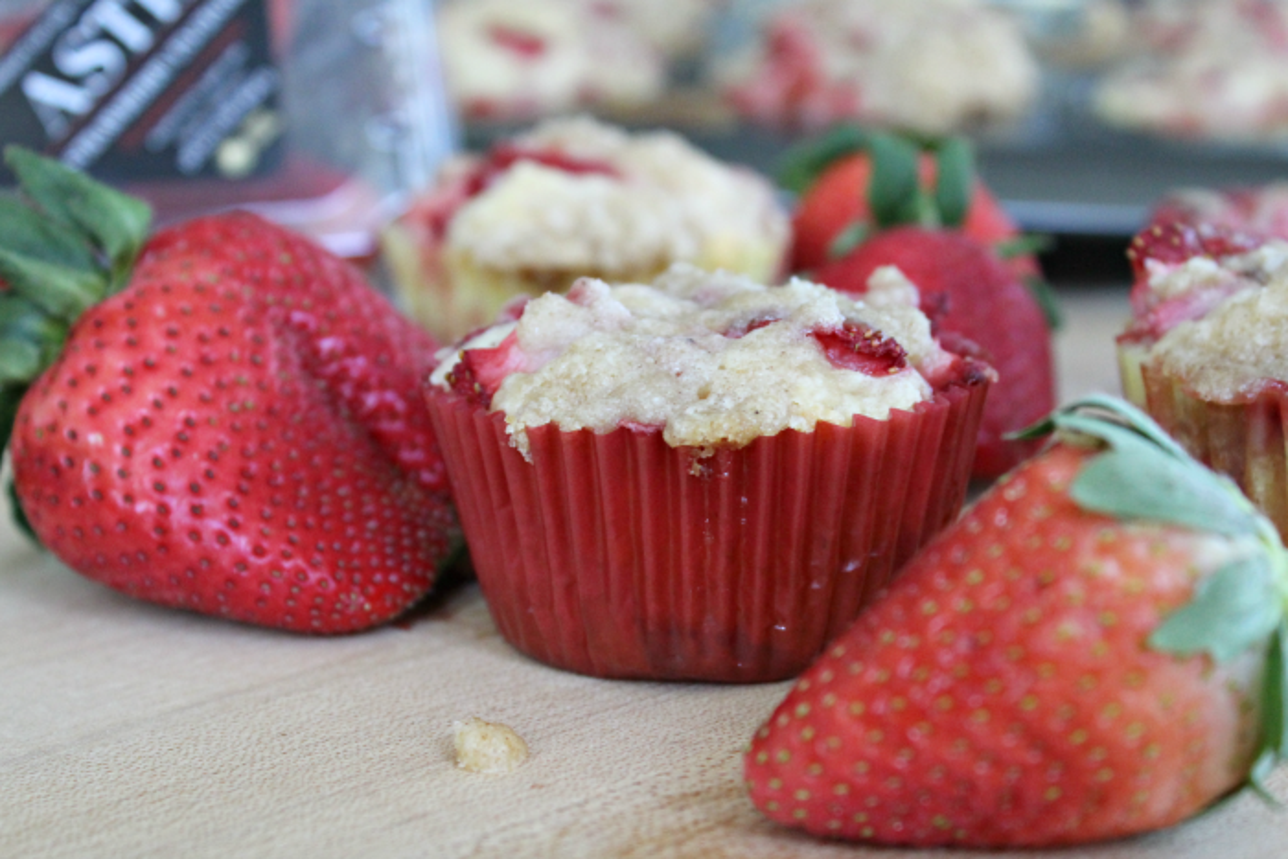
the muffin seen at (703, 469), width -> 2.5 inches
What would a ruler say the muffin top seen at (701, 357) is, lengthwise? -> 2.4 inches
